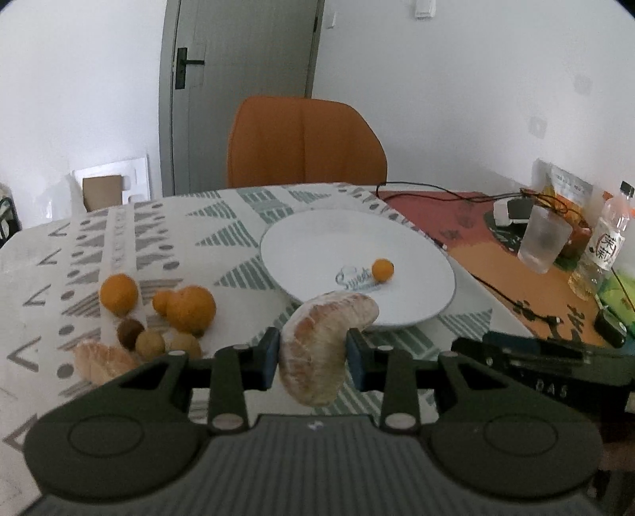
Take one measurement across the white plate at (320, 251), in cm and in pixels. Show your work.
Actual size ~ 19.7 cm
Edges: (265, 232), (451, 298)
Size in pixels = sqrt((451 - 265)**2 + (298 - 232)**2) = 197 px
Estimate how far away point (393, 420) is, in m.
0.06
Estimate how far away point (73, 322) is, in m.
0.20
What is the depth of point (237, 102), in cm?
138.6
